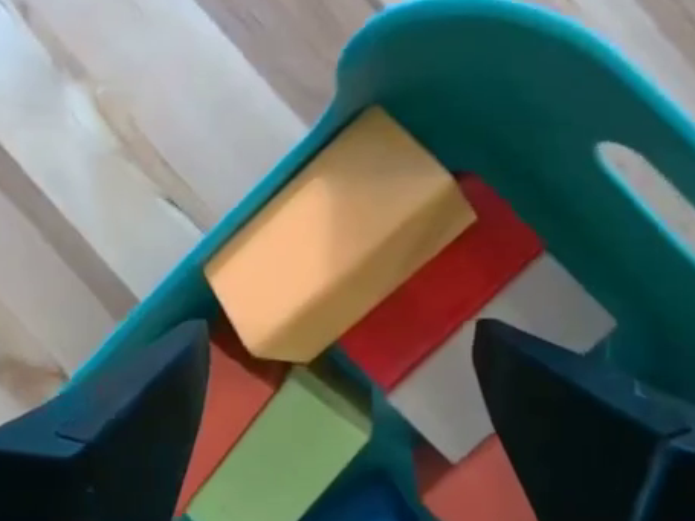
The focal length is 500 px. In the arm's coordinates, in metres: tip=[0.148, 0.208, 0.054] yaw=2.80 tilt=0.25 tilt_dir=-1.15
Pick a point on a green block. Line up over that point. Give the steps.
Green block: pixel (284, 454)
Spot straight below the gripper: (358, 308)
Gap right in the picture ≈ -0.022 m
Gap up in the picture ≈ -0.051 m
Picture right, in the arm's axes = (cos(yaw), sin(yaw)) = (cos(2.80), sin(2.80)) = (-0.942, 0.335)
Picture up, in the arm's axes = (-sin(yaw), cos(yaw)) = (-0.335, -0.942)
Move = gap right × picture right + gap up × picture up = -0.022 × (-0.942, 0.335) + (-0.051) × (-0.335, -0.942) = (0.038, 0.041) m
New position = tip + move = (0.148, 0.208) + (0.038, 0.041) = (0.186, 0.249) m
Distance to move = √(0.038² + 0.041²) = 0.056 m
Already lined up (within 0.02 m)? 0.056 ≥ 0.02, so no
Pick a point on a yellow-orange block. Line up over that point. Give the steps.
Yellow-orange block: pixel (336, 254)
Spot straight below the gripper: (358, 308)
Gap right in the picture ≈ -0.005 m
Gap up in the picture ≈ 0.015 m
Picture right, in the arm's axes = (cos(yaw), sin(yaw)) = (cos(2.80), sin(2.80)) = (-0.942, 0.335)
Picture up, in the arm's axes = (-sin(yaw), cos(yaw)) = (-0.335, -0.942)
Move = gap right × picture right + gap up × picture up = -0.005 × (-0.942, 0.335) + 0.015 × (-0.335, -0.942) = (0.000, -0.016) m
New position = tip + move = (0.148, 0.208) + (0.000, -0.016) = (0.148, 0.192) m
Distance to move = √(0.000² + (-0.016)²) = 0.016 m
Already lined up (within 0.02 m)? 0.016 < 0.02, so yes
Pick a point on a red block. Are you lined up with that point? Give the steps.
Red block: pixel (452, 284)
Spot straight below the gripper: (358, 308)
Gap right in the picture ≈ 0.025 m
Gap up in the picture ≈ 0.006 m
Picture right, in the arm's axes = (cos(yaw), sin(yaw)) = (cos(2.80), sin(2.80)) = (-0.942, 0.335)
Picture up, in the arm's axes = (-sin(yaw), cos(yaw)) = (-0.335, -0.942)
Move = gap right × picture right + gap up × picture up = 0.025 × (-0.942, 0.335) + 0.006 × (-0.335, -0.942) = (-0.026, 0.003) m
New position = tip + move = (0.148, 0.208) + (-0.026, 0.003) = (0.122, 0.211) m
Distance to move = √((-0.026)² + 0.003²) = 0.026 m
Lined up (within 0.02 m)? 0.026 ≥ 0.02, so no
